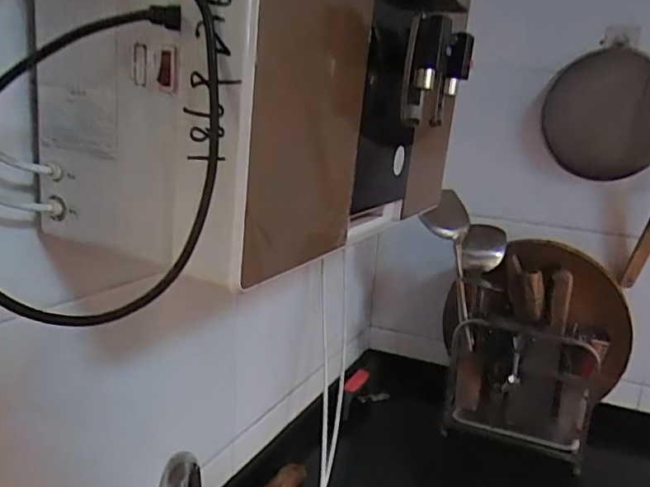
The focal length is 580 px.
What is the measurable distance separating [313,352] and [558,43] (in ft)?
2.39

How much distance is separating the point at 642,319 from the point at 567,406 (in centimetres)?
24.1

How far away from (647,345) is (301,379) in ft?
2.19

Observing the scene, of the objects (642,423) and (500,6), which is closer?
(500,6)

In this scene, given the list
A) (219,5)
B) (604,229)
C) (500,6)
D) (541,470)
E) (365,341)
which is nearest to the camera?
(219,5)

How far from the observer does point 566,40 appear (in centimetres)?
107.0

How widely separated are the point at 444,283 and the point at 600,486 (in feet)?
1.74

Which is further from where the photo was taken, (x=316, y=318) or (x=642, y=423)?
(x=642, y=423)

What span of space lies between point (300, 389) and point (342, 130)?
1.840 ft

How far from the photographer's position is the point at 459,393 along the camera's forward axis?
1.07m

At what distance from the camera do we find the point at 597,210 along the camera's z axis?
1053mm

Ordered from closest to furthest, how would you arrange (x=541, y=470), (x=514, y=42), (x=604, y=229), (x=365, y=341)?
(x=514, y=42) < (x=604, y=229) < (x=541, y=470) < (x=365, y=341)

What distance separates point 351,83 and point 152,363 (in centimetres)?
47.0

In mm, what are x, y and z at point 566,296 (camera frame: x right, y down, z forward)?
(418, 92, 976)

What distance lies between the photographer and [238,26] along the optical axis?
387 millimetres

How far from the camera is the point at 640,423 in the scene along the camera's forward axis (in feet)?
3.62

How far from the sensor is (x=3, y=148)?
0.43 meters

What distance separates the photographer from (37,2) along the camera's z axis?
19.28 inches

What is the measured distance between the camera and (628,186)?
1.03 m

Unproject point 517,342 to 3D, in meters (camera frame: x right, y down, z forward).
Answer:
(0.331, 0.171, 0.969)

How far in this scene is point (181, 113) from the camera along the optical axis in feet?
1.34

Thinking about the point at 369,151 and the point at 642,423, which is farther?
the point at 642,423

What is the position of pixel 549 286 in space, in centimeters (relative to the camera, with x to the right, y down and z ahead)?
(38.9, 7.5, 97.7)
